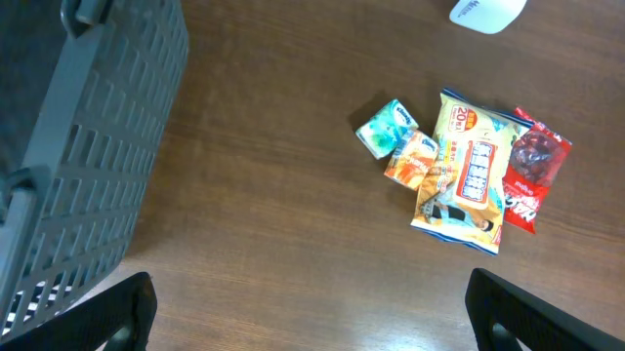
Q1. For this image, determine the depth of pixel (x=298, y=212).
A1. 45 centimeters

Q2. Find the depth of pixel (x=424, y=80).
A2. 49 centimeters

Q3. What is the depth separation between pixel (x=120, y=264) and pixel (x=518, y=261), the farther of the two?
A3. 8 centimeters

